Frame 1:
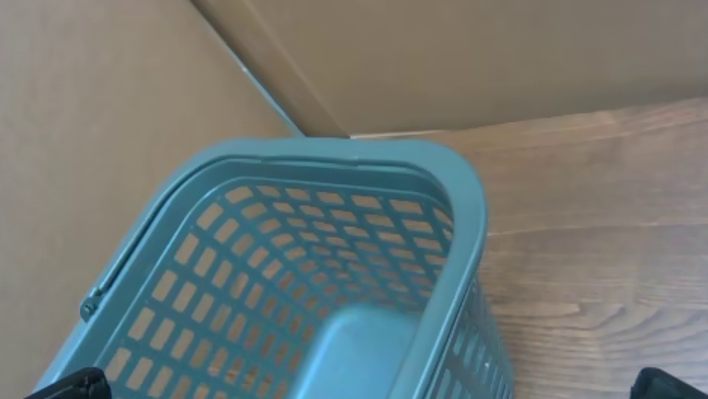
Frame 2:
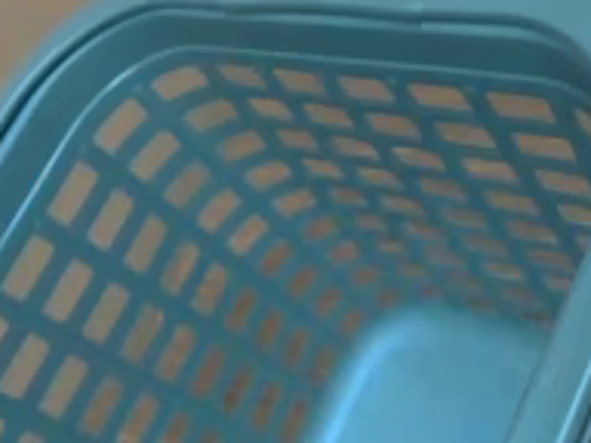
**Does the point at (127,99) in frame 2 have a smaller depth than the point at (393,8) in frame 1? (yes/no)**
yes

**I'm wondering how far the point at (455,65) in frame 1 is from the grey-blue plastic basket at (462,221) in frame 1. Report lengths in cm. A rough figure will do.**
44

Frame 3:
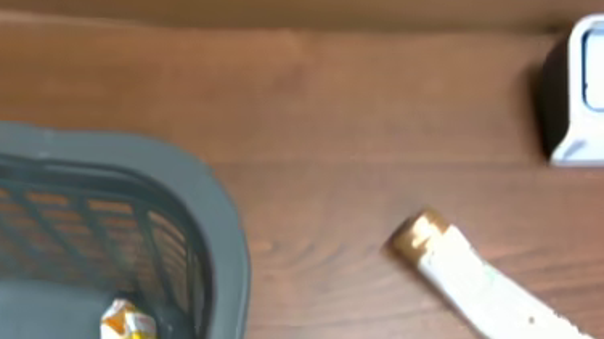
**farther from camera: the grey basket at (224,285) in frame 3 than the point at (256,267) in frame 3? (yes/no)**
no

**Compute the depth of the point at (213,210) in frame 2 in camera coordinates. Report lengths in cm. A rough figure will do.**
50

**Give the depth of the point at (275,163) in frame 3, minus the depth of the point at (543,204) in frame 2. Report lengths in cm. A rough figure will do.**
17

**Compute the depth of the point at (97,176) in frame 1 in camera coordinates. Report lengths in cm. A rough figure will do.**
59

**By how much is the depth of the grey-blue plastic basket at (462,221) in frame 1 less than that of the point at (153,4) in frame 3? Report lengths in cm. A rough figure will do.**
34

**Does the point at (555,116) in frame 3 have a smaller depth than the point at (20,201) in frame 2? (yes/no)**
no

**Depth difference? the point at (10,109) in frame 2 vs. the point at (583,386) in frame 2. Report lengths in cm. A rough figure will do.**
22

